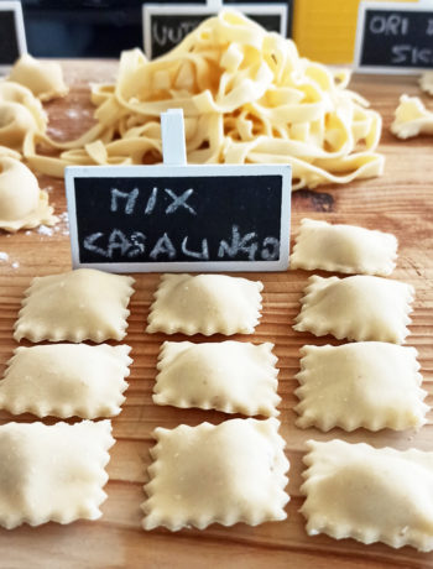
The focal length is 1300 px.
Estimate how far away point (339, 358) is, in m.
0.451
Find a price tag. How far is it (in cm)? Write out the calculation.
Position in the image: (180, 214)
Opposite edges: (68, 209), (288, 214)
Span in the image = sqrt((288 - 68)^2 + (214 - 209)^2) = 220 px
Real span: about 8.4 cm
Distance = focal length * real span / span in the image = 1300 * 8.4 / 220 = 49.6 cm
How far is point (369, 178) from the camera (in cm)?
58.2
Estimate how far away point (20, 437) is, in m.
0.418
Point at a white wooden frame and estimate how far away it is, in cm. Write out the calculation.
Position in the image: (176, 175)
Opposite edges: (69, 209), (290, 219)
Span in the image = sqrt((290 - 69)^2 + (219 - 209)^2) = 221 px
Real span: about 8.2 cm
Distance = focal length * real span / span in the image = 1300 * 8.2 / 221 = 48.2 cm
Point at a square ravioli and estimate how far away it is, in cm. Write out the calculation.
Position in the image: (217, 475)
Opposite edges: (146, 490), (287, 460)
Span in the image = sqrt((287 - 146)^2 + (490 - 460)^2) = 144 px
Real span: about 4.6 cm
Distance = focal length * real span / span in the image = 1300 * 4.6 / 144 = 41.5 cm
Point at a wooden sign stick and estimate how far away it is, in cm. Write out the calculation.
Position in the image: (173, 137)
Opposite edges: (171, 109), (175, 165)
Span in the image = sqrt((175 - 171)^2 + (165 - 109)^2) = 56 px
Real span: about 2.1 cm
Distance = focal length * real span / span in the image = 1300 * 2.1 / 56 = 48.8 cm
